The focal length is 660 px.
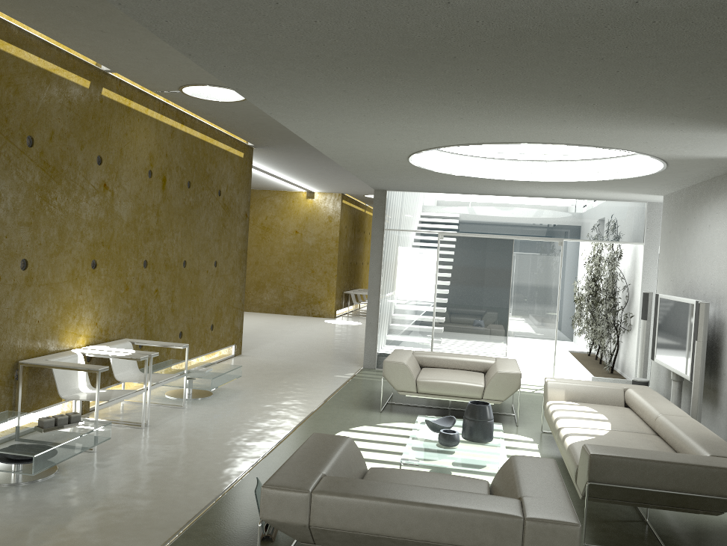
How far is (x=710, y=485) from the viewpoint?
3.93m

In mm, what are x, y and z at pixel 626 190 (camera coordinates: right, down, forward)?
(3247, -1019, 8172)

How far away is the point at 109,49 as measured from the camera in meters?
5.62

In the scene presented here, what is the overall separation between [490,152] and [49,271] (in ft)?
15.8

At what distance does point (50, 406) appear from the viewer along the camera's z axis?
19.4 feet

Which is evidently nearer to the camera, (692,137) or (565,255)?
(692,137)

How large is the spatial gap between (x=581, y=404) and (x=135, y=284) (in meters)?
4.76

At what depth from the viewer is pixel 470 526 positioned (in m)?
2.98

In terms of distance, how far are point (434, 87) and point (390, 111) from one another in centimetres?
76

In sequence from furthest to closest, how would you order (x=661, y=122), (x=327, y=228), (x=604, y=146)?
(x=327, y=228) > (x=604, y=146) > (x=661, y=122)

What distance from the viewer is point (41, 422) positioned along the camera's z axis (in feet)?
15.5

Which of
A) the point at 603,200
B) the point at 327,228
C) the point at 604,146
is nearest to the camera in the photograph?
the point at 604,146

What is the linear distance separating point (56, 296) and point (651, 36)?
16.8 ft

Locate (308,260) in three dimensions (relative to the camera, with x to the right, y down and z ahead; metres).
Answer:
(-1.44, -0.33, 17.53)

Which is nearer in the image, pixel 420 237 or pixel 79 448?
pixel 79 448

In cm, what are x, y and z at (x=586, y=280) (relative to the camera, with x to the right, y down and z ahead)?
(407, 13, 1207)

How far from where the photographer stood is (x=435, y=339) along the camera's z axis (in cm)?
982

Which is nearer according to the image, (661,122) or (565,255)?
(661,122)

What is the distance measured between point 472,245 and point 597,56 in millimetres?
6620

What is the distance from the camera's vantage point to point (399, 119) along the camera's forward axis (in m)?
4.83

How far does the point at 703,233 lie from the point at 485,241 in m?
3.30

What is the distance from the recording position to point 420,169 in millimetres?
7438

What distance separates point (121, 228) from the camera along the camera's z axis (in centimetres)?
684
